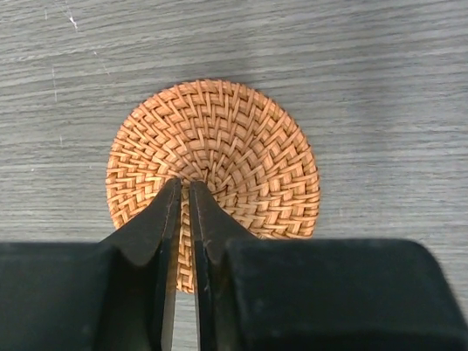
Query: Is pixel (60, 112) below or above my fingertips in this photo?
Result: above
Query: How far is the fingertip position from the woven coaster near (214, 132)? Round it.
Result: 3 centimetres
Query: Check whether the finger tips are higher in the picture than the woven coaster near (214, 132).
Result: no
